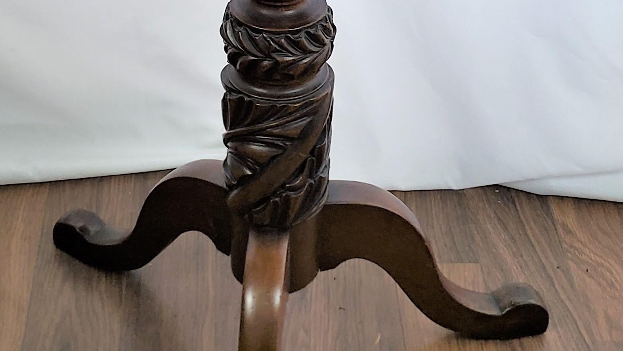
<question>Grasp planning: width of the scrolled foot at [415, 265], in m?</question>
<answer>0.05m</answer>
